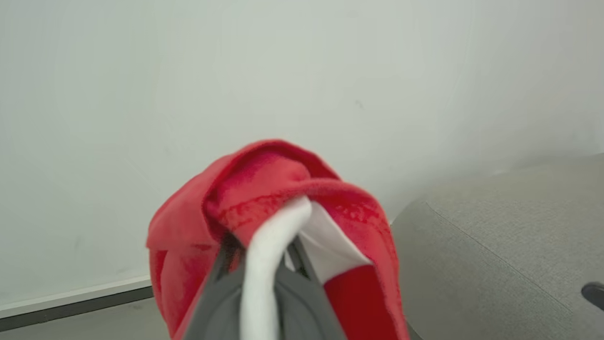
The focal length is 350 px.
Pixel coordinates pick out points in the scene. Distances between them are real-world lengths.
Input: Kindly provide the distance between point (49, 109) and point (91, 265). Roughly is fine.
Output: 34 cm.
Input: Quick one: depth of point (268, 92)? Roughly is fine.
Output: 70 cm.
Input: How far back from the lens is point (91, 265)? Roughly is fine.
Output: 67 cm.
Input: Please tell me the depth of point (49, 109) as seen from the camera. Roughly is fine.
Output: 53 cm.
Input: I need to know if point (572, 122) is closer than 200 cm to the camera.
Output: Yes.
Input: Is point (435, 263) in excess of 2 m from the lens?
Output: No.
